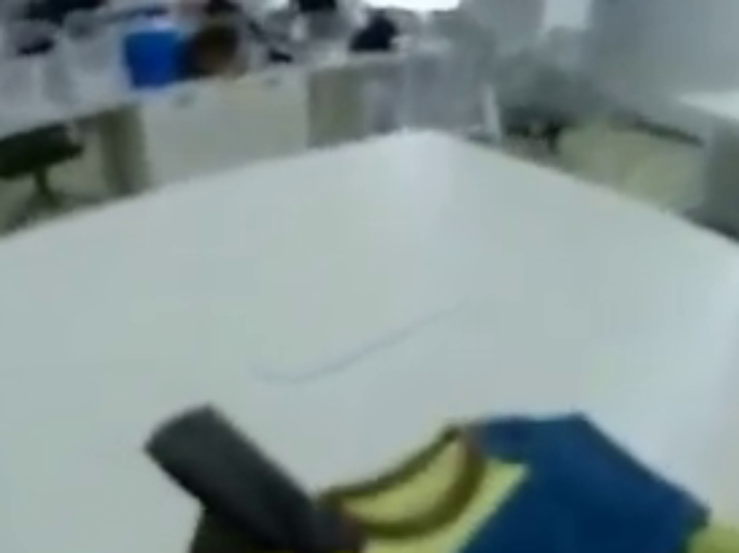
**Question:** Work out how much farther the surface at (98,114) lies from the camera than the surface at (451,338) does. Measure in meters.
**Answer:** My estimate is 2.021 meters.

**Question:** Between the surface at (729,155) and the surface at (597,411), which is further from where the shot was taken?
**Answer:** Probably the surface at (729,155).

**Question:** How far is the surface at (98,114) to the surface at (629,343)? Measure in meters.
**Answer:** Around 2.752 meters, point to point.

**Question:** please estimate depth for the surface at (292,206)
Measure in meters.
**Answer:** Its depth is about 0.885 meters.

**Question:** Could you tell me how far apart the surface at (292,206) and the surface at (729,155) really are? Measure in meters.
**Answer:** roughly 1.953 meters

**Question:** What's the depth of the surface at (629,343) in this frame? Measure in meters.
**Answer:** 0.559 meters or so.

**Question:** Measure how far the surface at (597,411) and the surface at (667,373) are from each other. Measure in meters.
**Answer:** roughly 0.107 meters

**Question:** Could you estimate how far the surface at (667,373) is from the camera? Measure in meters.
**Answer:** Estimated at 0.512 meters.

